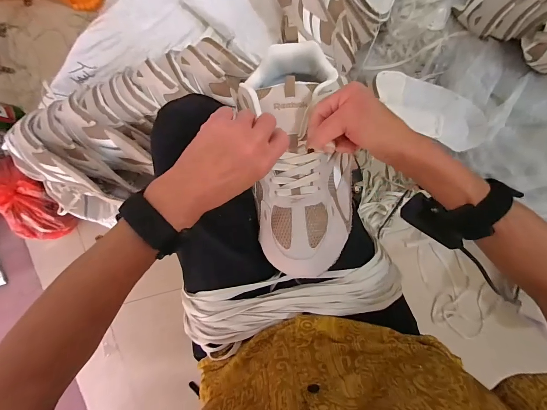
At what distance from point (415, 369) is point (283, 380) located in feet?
0.440

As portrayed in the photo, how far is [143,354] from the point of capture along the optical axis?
2.695ft

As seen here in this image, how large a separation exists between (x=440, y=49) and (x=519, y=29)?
0.133 m

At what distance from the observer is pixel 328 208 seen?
34.1 centimetres

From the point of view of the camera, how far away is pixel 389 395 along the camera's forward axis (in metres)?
0.266

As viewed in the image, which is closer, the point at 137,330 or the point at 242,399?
the point at 242,399

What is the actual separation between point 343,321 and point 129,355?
0.706 meters

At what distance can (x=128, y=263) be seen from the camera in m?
0.231

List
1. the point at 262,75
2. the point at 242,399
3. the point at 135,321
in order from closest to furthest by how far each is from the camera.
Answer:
the point at 242,399
the point at 262,75
the point at 135,321

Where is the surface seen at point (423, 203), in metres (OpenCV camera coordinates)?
(0.167, -0.002, 0.315)

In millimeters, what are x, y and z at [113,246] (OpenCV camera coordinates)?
(-121, 32, 222)

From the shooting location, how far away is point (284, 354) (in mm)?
321

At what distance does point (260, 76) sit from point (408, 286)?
65.4cm

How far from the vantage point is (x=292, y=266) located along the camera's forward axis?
13.95 inches

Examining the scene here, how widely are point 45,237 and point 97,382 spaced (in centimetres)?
40.8

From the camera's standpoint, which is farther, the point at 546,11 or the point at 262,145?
the point at 546,11

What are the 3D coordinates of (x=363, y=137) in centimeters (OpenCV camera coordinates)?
(8.3, -6.2, 26.3)

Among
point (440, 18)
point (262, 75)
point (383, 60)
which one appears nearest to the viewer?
point (262, 75)

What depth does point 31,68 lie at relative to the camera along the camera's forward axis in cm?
76.6

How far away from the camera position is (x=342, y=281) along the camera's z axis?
0.360 meters

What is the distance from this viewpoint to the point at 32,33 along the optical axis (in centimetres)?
75.7

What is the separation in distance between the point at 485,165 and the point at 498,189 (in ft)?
1.505

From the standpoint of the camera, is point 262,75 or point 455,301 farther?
point 455,301
